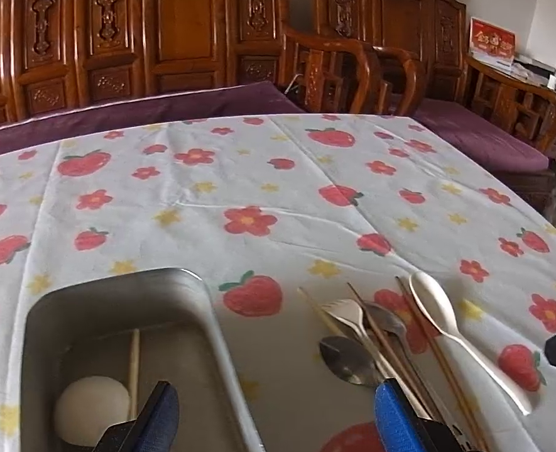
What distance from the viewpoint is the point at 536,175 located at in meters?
1.076

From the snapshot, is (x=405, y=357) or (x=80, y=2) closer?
(x=405, y=357)

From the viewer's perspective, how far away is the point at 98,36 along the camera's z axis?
1.033m

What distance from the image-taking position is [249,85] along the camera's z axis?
1222mm

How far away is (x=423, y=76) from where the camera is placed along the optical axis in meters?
0.824

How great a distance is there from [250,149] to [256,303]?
0.302 m

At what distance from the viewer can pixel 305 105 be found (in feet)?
3.665

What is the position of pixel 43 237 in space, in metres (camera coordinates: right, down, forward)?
(-0.247, 0.004, 0.354)

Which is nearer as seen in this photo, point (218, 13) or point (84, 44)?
point (84, 44)

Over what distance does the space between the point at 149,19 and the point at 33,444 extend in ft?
4.065

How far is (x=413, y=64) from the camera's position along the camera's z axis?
81.6 cm

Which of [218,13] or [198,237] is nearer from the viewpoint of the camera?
[198,237]

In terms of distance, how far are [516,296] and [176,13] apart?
121.1 centimetres

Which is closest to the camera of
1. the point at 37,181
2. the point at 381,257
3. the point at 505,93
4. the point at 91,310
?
the point at 91,310

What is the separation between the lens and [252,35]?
1.195 meters

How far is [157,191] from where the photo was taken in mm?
438

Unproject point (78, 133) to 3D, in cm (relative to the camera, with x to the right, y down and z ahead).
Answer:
(-50.7, -25.5, 88.4)

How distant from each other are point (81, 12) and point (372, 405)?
51.21 inches

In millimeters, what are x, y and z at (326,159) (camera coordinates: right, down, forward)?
(68, -96, 542)

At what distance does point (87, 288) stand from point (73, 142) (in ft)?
1.402

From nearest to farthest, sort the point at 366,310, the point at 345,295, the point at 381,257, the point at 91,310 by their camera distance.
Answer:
1. the point at 91,310
2. the point at 366,310
3. the point at 345,295
4. the point at 381,257

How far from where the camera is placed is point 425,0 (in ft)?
4.281

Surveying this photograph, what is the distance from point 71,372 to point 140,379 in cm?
5.3
